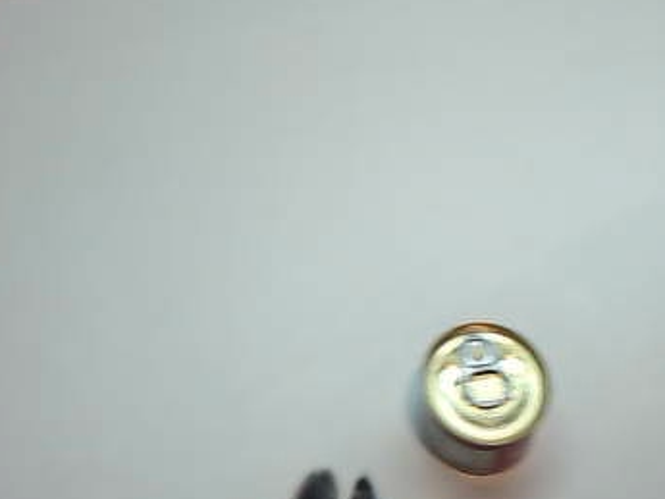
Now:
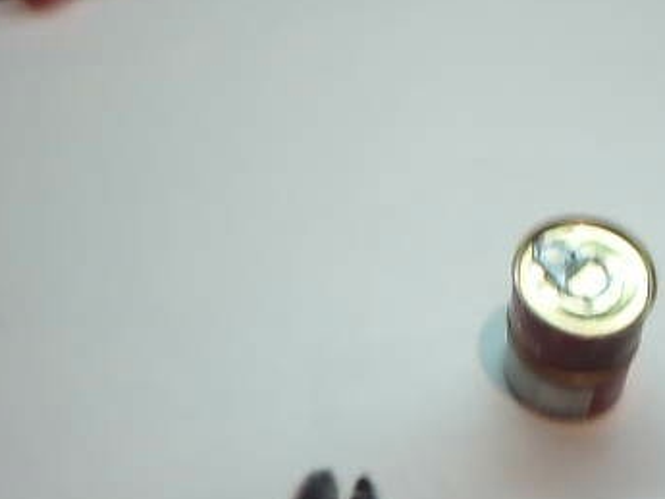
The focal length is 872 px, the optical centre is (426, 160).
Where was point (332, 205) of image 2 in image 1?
[247, 237]
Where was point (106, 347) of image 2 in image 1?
[14, 395]
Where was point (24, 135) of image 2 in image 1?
out of view
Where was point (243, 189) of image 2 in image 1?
[156, 219]
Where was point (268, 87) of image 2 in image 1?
[182, 103]
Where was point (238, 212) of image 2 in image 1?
[150, 245]
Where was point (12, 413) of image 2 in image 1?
out of view
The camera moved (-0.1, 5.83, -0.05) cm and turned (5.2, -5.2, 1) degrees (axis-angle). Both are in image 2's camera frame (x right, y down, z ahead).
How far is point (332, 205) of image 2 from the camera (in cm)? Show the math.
Match in image 1: (247, 237)
Lens distortion: small
Without the rotation = (247, 237) rotated by (-5.2, 5.2, -1) degrees = (329, 318)
Shift in y = 318 − 205 = 113 px
Pixels from centre = 318 − 160 = 158 px
Depth = (focal length × move down − pixels from centre × move ahead) ÷ shift = (872 × 5.83 − 158 × (-0.05)) ÷ 113 = (5083.76 − (-7.9)) ÷ 113 = 5091.66 ÷ 113 = 45.1 cm
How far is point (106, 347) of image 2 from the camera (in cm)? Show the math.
Match in image 1: (14, 395)
Lens distortion: small
Without the rotation = (14, 395) rotated by (-5.2, 5.2, -1) degrees = (102, 478)
Shift in y = 478 − 347 = 131 px
Pixels from centre = 478 − 160 = 318 px
Depth = (focal length × move down − pixels from centre × move ahead) ÷ shift = (872 × 5.83 − 318 × (-0.05)) ÷ 131 = (5083.76 − (-15.9)) ÷ 131 = 5099.66 ÷ 131 = 38.9 cm
